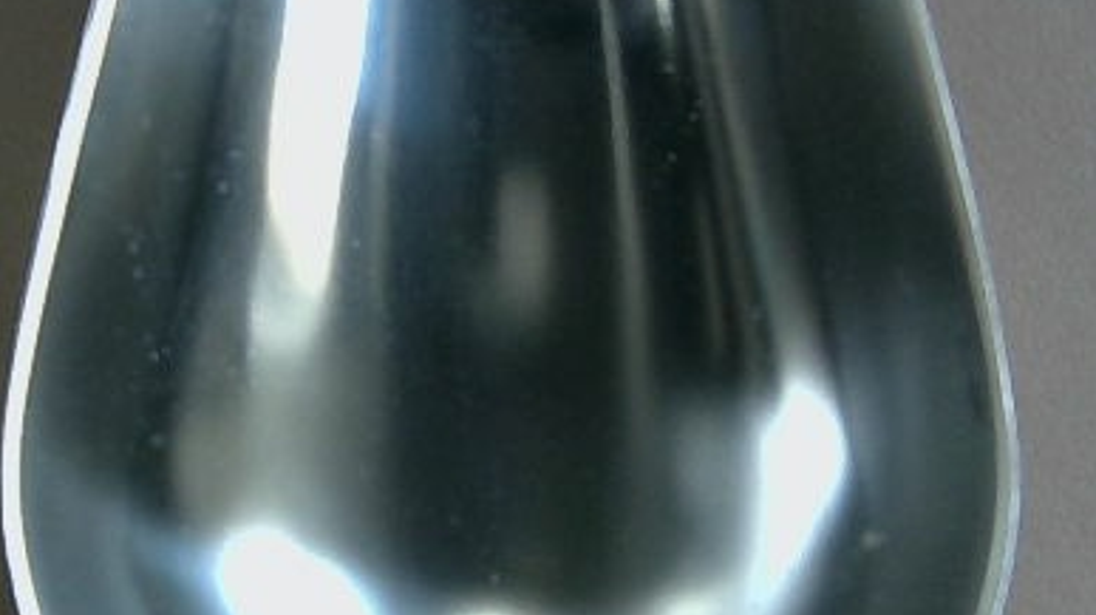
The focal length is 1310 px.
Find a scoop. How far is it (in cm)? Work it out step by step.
Position in the image: (508, 440)
Endpoints: (4, 439), (1012, 439)
Apparent span = 1012 - 4 = 1008 px
True span: about 10.6 cm
Distance = focal length * true span / apparent span = 1310 * 10.6 / 1008 = 13.8 cm
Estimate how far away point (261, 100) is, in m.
0.141
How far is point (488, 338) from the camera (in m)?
0.146
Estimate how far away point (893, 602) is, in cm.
14.0
